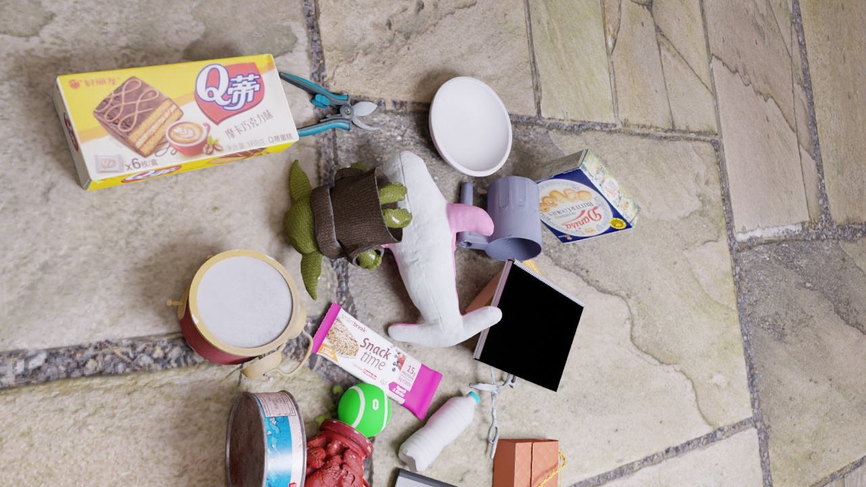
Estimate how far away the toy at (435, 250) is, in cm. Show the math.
Edge pixels: (413, 152), (419, 346)
True size ~ 26.2 cm
Size in the image = sqrt((419 - 413)**2 + (346 - 152)**2) = 194 px
Focal length ~ 620 px
Distance = focal length * true size / size in the image = 620 * 26.2 / 194 = 83.7 cm
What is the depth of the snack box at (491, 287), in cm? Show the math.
Edge pixels: (465, 310), (537, 266)
True size ~ 12.8 cm
Size in the image = sqrt((537 - 465)**2 + (310 - 266)**2) = 84 px
Distance = focal length * true size / size in the image = 620 * 12.8 / 84 = 94.5 cm
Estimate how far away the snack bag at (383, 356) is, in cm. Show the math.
Edge pixels: (319, 325), (433, 396)
True size ~ 17.6 cm
Size in the image = sqrt((433 - 319)**2 + (396 - 325)**2) = 134 px
Distance = focal length * true size / size in the image = 620 * 17.6 / 134 = 81.4 cm
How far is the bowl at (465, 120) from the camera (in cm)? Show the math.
Edge pixels: (470, 76), (470, 176)
True size ~ 14.9 cm
Size in the image = 176 - 76 = 100 px
Distance = focal length * true size / size in the image = 620 * 14.9 / 100 = 92.4 cm
